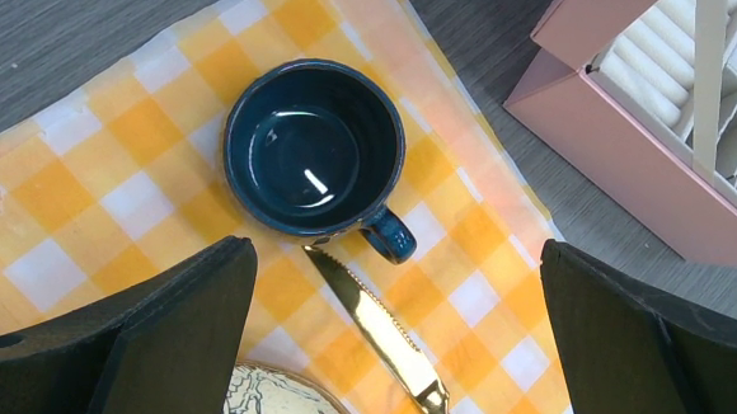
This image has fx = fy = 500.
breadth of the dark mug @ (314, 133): 7.4 centimetres
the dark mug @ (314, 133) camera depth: 26.6 centimetres
